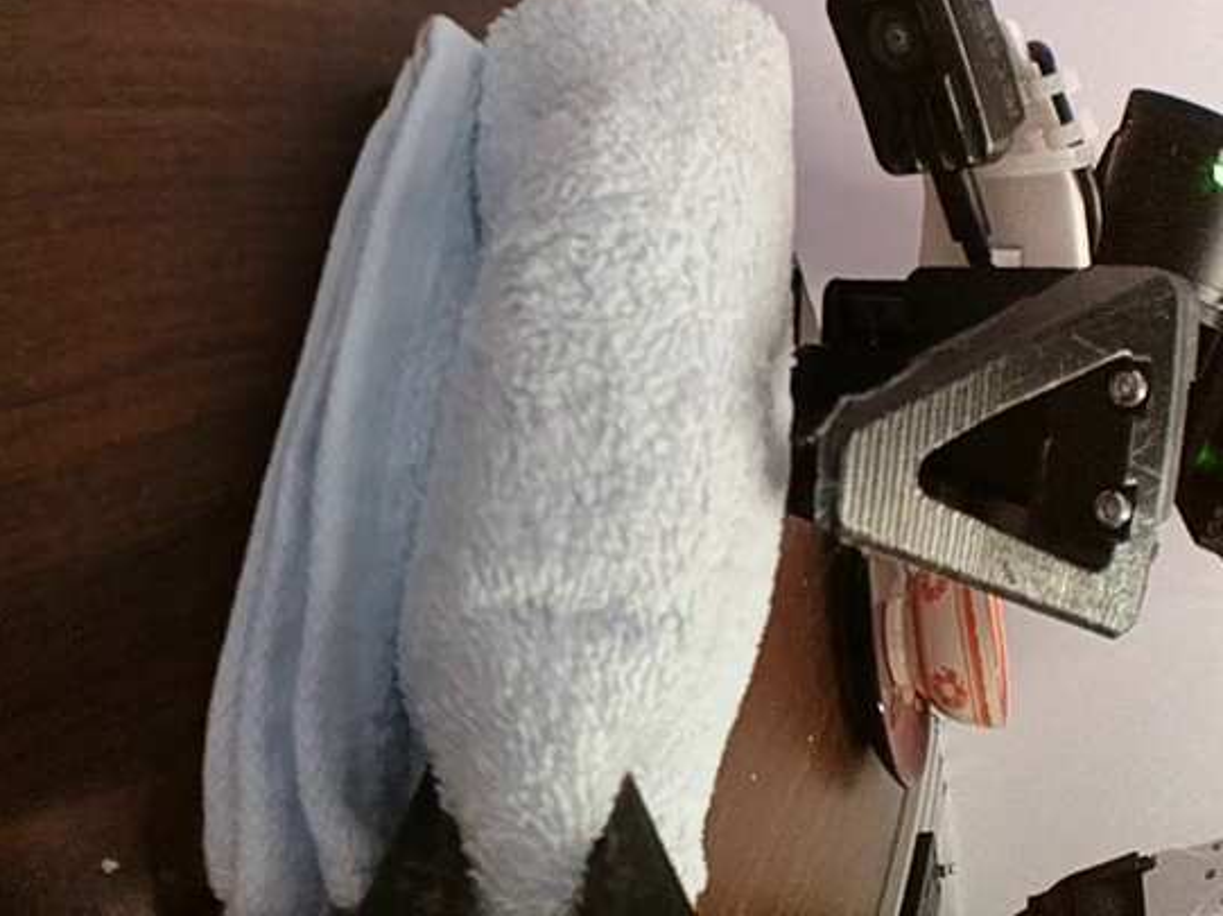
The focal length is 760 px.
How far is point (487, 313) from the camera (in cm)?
9.2
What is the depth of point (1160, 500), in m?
0.100
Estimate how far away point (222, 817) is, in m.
0.080
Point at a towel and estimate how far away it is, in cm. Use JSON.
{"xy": [516, 541], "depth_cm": 8.1}
